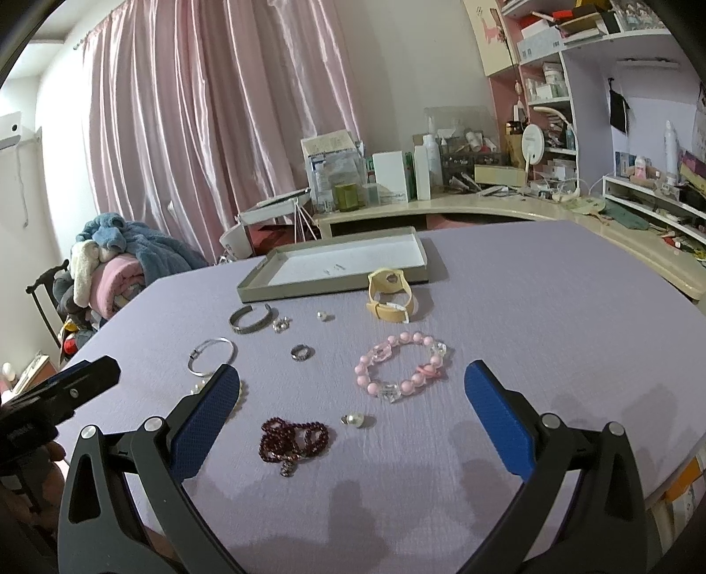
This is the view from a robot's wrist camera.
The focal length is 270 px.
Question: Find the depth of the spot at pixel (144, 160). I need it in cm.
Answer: 103.7 centimeters

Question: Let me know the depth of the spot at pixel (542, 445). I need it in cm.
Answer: 5.5 centimeters

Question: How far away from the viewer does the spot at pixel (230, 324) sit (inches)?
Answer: 13.9 inches

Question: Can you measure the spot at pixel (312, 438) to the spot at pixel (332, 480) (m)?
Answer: 0.041 meters

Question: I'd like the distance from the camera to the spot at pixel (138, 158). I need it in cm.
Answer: 103.6 centimeters

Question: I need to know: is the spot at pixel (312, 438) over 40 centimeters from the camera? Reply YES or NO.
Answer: NO

